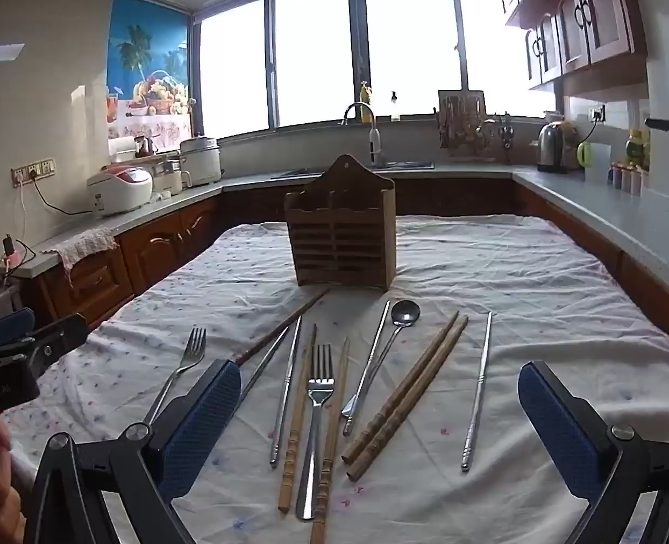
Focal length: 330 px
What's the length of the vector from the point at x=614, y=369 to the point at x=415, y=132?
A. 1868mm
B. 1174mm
A
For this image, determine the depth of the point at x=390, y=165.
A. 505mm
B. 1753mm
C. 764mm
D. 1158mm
B
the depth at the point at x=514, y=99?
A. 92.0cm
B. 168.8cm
B
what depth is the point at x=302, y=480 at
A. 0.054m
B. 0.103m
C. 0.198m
C
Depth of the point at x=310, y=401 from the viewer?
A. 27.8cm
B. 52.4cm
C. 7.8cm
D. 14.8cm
A
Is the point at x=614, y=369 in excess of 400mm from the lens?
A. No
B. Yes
A
